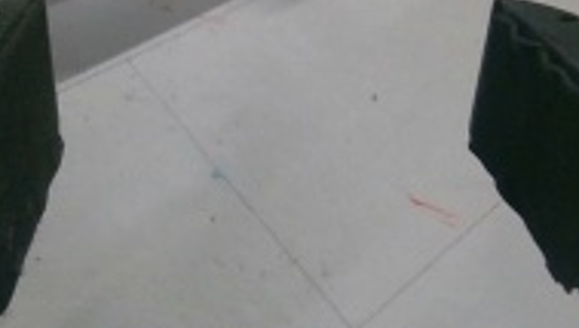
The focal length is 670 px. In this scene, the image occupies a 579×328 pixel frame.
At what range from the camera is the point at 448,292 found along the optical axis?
0.560 feet

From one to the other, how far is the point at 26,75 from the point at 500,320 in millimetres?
128

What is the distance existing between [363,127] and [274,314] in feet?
0.202

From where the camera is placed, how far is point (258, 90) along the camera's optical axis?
0.617 ft

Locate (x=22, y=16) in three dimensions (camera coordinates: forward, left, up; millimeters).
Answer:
(96, 41, 22)

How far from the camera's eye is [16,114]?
9.0 cm

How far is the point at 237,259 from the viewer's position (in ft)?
0.527

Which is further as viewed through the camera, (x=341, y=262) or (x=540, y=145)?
(x=341, y=262)

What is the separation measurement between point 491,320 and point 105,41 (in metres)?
0.125

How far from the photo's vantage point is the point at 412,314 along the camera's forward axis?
0.542 feet

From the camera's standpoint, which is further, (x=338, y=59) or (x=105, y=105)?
(x=338, y=59)

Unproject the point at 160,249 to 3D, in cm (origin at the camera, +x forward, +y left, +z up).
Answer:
(15.6, 3.1, -2.0)

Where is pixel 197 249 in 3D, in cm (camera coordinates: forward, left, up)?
(15.9, 2.2, -2.0)

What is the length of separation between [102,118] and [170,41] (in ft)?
0.110

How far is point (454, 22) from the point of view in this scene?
0.732 ft

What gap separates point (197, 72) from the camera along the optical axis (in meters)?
0.186

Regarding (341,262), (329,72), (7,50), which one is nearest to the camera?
(7,50)

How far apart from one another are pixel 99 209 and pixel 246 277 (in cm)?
3.8

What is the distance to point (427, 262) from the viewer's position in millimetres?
173

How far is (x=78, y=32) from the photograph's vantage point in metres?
0.183

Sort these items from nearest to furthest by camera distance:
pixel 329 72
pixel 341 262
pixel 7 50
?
pixel 7 50
pixel 341 262
pixel 329 72
